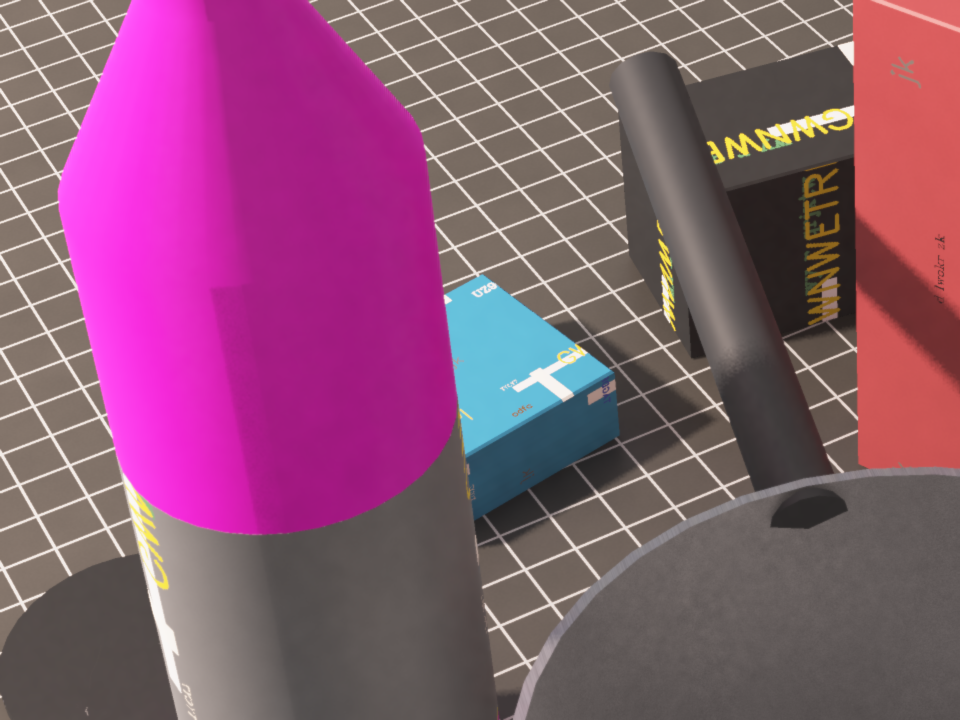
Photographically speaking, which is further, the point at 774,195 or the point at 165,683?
the point at 774,195

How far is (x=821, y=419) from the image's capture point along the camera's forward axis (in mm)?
944

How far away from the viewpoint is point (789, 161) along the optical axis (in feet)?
3.089

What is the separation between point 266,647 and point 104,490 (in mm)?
239

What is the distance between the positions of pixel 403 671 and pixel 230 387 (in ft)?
0.359

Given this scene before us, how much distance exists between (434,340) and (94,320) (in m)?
0.082

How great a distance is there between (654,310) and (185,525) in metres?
0.325

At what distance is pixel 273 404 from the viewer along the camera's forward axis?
0.672 m

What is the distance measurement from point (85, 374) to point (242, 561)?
307 millimetres

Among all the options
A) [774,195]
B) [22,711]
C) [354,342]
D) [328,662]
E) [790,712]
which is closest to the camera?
[354,342]

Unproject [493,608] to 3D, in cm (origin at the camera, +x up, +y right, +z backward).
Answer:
(-7.7, 0.4, -89.1)

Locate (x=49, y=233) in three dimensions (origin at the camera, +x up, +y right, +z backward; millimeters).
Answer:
(47, -160, -1064)

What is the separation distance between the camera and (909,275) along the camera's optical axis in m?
0.859

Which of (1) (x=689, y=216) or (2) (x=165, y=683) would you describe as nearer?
(1) (x=689, y=216)

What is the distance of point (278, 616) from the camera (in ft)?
2.349

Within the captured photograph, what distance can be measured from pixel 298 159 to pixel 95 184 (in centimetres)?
5.0

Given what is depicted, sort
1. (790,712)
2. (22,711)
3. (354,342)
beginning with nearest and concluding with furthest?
(354,342)
(790,712)
(22,711)

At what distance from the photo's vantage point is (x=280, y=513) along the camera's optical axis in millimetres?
693

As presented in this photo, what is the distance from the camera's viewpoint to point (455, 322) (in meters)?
0.955

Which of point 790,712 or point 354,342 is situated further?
point 790,712

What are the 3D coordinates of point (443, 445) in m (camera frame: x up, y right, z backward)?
(-0.021, -0.009, -0.716)

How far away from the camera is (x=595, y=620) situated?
0.732 meters

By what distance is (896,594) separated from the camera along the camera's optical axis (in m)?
0.778
